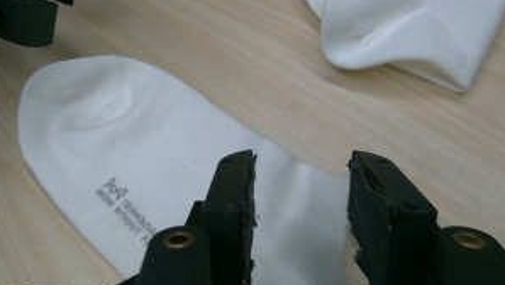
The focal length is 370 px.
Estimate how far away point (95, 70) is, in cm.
18.2
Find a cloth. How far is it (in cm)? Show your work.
Position in the image: (409, 9)
Opposite edges: (321, 22), (500, 22)
Apparent size = 500 - 321 = 179 px
Real size ~ 8.2 cm
Distance from the camera = focal length * real size / apparent size = 370 * 8.2 / 179 = 16.9 cm
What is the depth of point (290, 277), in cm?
12.9
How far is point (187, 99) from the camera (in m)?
0.17
